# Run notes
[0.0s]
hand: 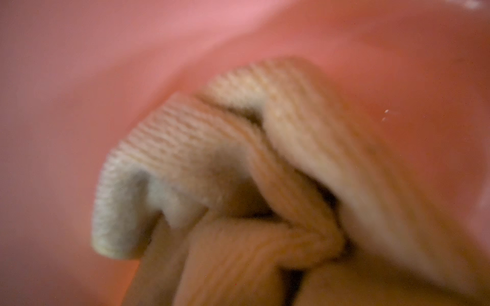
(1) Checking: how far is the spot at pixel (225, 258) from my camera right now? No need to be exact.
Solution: 0.06 metres
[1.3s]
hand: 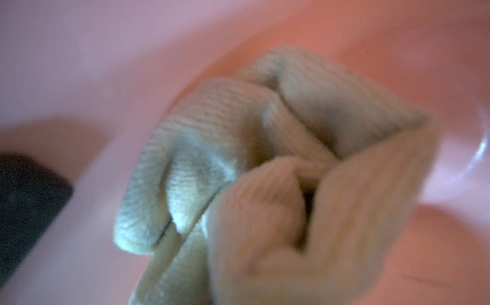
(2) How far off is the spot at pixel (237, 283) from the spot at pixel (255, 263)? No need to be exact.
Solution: 0.01 metres
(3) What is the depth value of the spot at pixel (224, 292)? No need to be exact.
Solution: 0.06 metres
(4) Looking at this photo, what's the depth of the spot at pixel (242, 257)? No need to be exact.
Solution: 0.07 metres
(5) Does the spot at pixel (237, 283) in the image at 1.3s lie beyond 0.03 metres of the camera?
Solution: yep
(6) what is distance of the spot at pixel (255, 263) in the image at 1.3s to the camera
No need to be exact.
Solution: 0.06 metres
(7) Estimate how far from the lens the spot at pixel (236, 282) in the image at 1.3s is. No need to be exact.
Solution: 0.06 metres
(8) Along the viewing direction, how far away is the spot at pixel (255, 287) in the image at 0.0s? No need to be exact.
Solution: 0.05 metres
